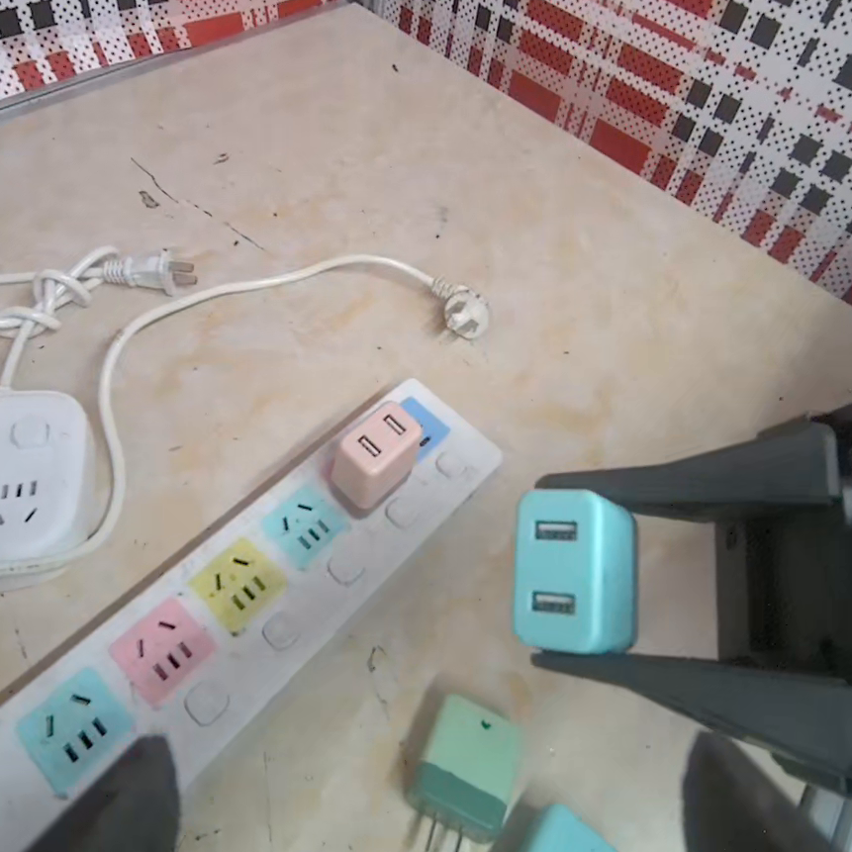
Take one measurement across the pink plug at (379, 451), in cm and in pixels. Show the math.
Physical size ~ 5.0 cm
Edge pixels: (339, 492), (413, 418)
Size in pixels = sqrt((413 - 339)**2 + (492 - 418)**2) = 105 px
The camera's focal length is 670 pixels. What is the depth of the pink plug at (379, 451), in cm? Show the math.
Depth = focal length * physical size / size in pixels = 670 * 5.0 / 105 = 31.9 cm
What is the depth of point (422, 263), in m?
0.525
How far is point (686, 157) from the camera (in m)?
0.684
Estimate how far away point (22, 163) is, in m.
0.522
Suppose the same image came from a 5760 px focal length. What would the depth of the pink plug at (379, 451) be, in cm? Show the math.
Depth = focal length * physical size / size in pixels = 5760 * 5.0 / 105 = 274.3 cm
